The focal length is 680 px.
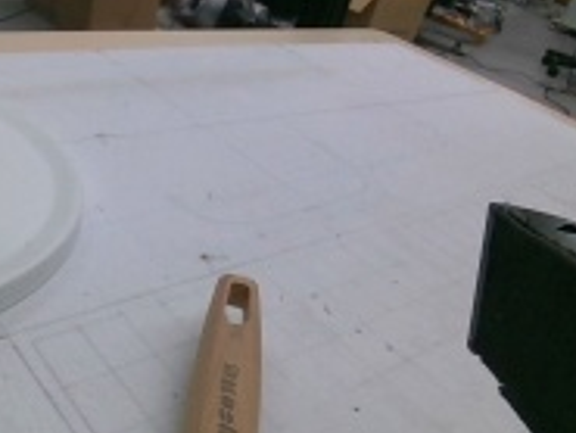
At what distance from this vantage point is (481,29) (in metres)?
3.999

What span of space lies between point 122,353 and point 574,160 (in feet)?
1.538

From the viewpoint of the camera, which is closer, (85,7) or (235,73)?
(235,73)

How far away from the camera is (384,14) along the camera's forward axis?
109.65 inches

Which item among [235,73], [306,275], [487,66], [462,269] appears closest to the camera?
[306,275]

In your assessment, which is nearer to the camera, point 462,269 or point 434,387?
point 434,387

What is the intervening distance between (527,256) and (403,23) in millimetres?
2947

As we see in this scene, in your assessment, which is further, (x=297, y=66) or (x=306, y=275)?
(x=297, y=66)

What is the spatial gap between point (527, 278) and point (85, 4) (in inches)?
94.05

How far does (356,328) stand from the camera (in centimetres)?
30.5

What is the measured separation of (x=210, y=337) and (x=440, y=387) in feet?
0.348

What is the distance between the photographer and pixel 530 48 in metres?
4.269

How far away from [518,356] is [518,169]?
467 mm

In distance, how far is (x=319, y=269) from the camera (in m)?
0.336

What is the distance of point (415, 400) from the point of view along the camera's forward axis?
27.6cm

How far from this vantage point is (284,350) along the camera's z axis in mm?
275

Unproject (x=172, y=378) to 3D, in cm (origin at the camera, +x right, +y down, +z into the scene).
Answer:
(-4.2, 5.9, 24.2)

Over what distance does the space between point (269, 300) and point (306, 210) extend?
9.3 cm

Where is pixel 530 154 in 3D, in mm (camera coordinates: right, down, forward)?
(187, -50, 578)

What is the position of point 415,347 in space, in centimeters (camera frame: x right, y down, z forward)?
(5.3, 5.6, 30.7)

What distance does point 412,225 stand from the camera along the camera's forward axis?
405 millimetres

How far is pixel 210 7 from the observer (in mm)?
2599

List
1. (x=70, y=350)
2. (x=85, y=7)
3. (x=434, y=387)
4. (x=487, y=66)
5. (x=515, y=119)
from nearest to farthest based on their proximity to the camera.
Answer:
(x=70, y=350) → (x=434, y=387) → (x=515, y=119) → (x=85, y=7) → (x=487, y=66)
